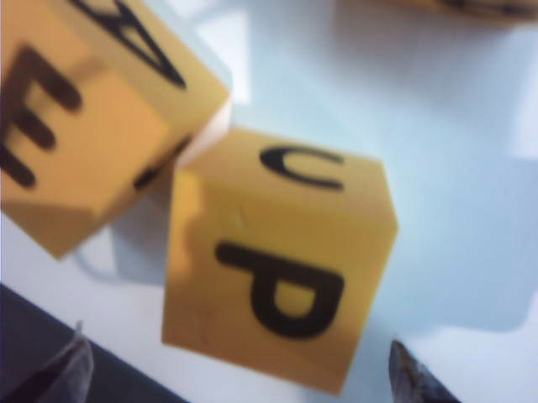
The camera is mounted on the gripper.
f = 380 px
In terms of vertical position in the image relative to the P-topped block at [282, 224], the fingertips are further down.
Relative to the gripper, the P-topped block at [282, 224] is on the right.
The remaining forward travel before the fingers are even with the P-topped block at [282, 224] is 1.0 cm.
